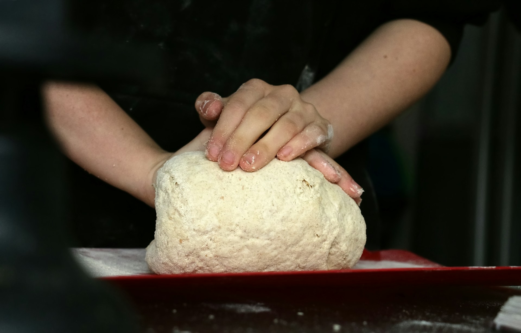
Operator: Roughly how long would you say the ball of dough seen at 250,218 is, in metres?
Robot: 0.175
